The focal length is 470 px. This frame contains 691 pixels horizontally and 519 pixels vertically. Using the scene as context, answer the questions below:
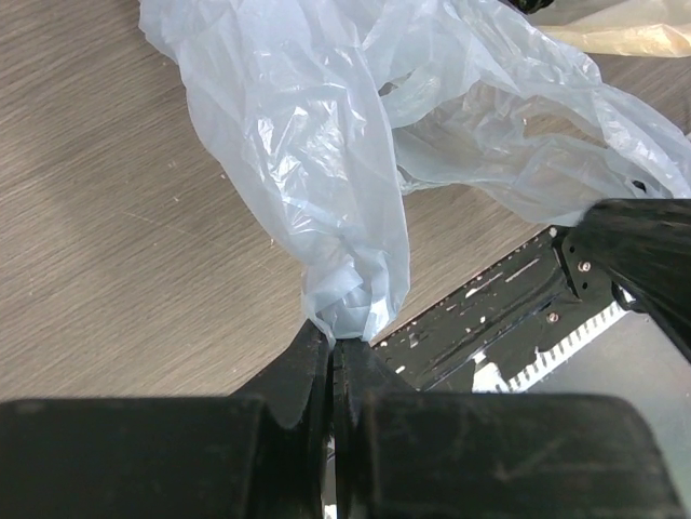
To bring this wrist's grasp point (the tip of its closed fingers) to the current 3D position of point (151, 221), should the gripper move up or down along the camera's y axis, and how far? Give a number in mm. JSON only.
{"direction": "up", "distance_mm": 44}

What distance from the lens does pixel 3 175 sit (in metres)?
0.28

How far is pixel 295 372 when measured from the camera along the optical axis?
91 mm

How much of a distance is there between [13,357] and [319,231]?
272 millimetres

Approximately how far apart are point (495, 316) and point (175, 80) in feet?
1.04

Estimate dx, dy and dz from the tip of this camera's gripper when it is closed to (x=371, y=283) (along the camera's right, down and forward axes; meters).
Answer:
(0.012, -0.012, -0.026)

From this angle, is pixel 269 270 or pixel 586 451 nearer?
pixel 586 451

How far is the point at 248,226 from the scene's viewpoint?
0.33 m

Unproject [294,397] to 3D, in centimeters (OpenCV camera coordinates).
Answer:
(-0.9, 2.3, 7.8)

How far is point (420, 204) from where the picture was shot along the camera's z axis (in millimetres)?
373

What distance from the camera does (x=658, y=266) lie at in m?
0.13

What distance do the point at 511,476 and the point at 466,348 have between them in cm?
39.8

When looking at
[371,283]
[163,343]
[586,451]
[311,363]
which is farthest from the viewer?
[163,343]

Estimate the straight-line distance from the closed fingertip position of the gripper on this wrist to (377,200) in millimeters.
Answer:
42

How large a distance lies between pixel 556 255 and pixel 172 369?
34.0 centimetres

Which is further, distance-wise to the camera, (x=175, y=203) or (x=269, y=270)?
(x=269, y=270)

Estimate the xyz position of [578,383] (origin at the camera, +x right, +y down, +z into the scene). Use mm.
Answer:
(232, 123, 467)

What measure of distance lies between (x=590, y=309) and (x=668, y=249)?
0.36 m

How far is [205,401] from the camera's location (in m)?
0.03

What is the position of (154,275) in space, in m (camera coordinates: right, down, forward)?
(-0.130, 0.011, 0.315)

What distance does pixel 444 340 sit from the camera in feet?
1.32

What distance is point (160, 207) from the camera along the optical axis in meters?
0.31

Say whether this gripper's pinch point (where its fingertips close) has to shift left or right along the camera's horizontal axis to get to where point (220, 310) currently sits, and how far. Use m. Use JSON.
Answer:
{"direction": "left", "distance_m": 0.085}

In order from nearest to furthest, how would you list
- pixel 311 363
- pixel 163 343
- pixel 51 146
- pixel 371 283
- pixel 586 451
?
pixel 586 451, pixel 311 363, pixel 371 283, pixel 51 146, pixel 163 343

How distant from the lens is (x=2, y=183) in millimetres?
276

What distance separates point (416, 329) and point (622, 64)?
0.982 ft

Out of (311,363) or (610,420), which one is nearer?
(610,420)
